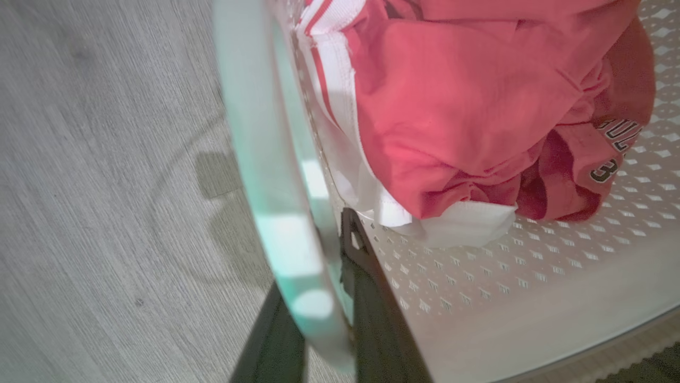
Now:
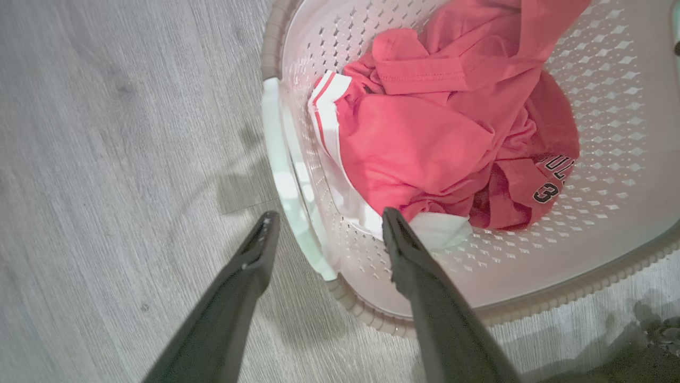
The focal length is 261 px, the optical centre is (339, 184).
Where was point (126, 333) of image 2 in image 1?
[123, 329]
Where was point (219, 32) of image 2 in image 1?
out of view
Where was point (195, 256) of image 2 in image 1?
[187, 245]
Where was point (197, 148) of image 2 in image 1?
[175, 122]
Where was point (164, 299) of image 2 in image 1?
[160, 292]
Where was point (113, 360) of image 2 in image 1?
[114, 357]
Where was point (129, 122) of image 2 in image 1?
[91, 94]
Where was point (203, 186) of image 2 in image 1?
[188, 166]
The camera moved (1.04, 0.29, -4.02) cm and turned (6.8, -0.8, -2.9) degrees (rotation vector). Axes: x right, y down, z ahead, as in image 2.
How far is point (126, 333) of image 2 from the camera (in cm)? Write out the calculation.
In image 1: (123, 329)
Lens distortion: too large to triangulate
Estimated depth ≈ 31.3 cm
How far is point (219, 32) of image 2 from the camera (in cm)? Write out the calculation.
In image 1: out of view, so can't triangulate
Estimated depth ≈ 28.9 cm
